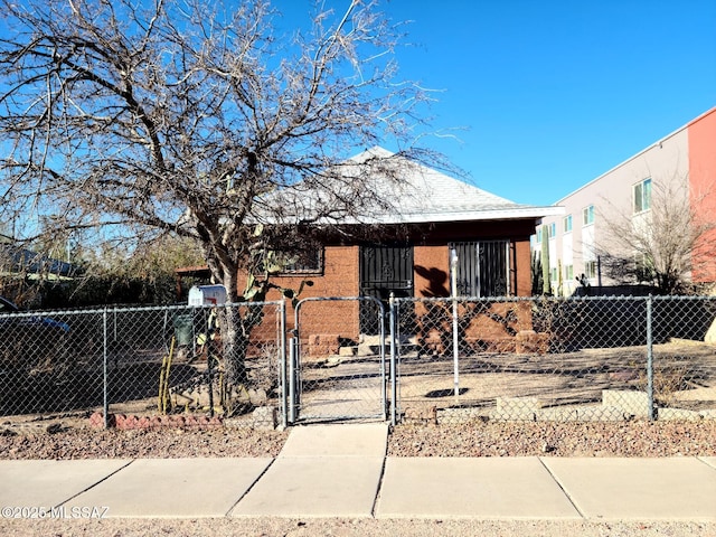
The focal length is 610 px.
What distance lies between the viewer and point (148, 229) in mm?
7598

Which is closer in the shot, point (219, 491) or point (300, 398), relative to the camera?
point (219, 491)

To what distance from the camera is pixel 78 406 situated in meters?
8.28

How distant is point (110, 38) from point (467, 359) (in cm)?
829

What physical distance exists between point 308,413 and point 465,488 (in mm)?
2792

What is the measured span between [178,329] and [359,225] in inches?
212

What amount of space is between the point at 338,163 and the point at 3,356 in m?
5.77

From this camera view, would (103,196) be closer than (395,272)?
Yes

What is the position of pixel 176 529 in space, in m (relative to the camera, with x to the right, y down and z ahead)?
(-1.28, 1.84, 4.28)

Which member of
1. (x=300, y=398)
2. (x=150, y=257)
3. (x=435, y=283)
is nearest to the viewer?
(x=300, y=398)

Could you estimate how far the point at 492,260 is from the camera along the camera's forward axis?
1334 cm

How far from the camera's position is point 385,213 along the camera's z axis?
9.21 meters

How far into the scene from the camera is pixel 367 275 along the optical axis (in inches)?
536

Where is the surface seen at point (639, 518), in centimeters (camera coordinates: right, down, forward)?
(196, 174, 422)

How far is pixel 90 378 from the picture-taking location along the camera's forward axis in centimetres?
1027

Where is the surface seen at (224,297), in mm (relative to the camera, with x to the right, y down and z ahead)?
(-1799, 384, 8164)

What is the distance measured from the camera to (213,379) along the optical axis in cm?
788

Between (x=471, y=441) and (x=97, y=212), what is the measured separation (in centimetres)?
477

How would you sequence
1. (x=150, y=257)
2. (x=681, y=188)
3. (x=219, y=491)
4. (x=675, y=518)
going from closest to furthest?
(x=675, y=518), (x=219, y=491), (x=150, y=257), (x=681, y=188)

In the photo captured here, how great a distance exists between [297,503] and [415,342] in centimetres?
833

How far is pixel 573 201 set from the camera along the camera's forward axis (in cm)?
3466

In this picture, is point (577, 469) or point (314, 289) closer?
point (577, 469)

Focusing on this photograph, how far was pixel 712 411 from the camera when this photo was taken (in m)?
6.69
